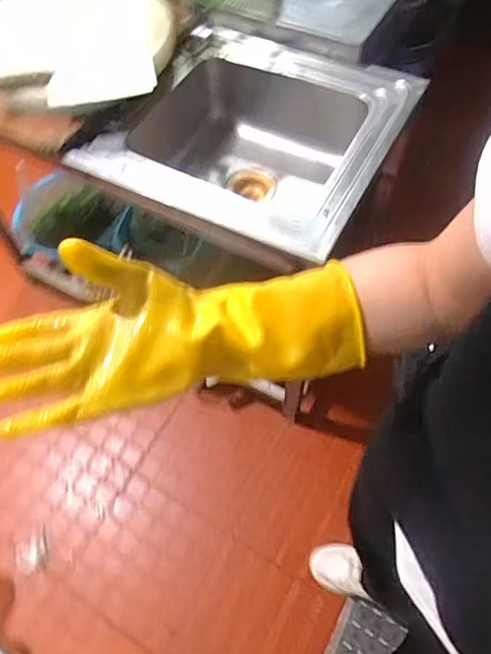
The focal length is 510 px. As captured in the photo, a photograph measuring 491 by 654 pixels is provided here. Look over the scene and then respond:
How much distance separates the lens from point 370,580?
1199 mm

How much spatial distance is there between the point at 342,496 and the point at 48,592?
761 millimetres

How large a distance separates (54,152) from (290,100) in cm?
49.9

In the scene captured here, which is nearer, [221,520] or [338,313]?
[338,313]

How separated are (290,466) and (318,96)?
37.25 inches

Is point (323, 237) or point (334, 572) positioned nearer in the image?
point (323, 237)

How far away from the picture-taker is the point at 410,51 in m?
2.124

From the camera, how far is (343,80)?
1.033 metres

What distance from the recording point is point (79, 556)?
1325 millimetres

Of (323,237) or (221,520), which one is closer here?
(323,237)

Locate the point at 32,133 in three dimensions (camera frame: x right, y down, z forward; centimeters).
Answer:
(-39.1, -35.7, 90.7)

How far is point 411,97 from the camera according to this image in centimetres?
107.3

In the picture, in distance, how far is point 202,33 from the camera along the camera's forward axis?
1.059 meters

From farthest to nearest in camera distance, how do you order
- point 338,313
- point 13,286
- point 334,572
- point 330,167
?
point 13,286 > point 334,572 > point 330,167 > point 338,313

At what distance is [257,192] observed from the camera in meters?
1.194

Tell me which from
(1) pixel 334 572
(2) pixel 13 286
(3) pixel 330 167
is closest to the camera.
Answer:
(3) pixel 330 167

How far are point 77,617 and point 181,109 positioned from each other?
1.203 metres

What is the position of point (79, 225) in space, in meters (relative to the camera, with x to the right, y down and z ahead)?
(-0.505, -0.312, 1.530)

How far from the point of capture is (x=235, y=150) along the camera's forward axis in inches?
46.14

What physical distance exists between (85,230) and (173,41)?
2.555 ft

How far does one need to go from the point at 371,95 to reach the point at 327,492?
38.70 inches

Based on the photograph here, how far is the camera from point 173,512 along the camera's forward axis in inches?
54.89

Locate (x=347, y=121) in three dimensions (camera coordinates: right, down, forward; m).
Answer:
(0.226, -0.457, 1.118)
